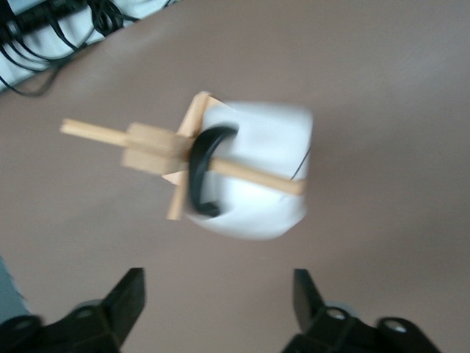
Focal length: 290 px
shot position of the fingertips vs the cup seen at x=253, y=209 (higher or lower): lower
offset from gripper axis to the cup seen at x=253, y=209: 22 mm to the right, 36 mm up
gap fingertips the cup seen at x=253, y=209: 65 mm
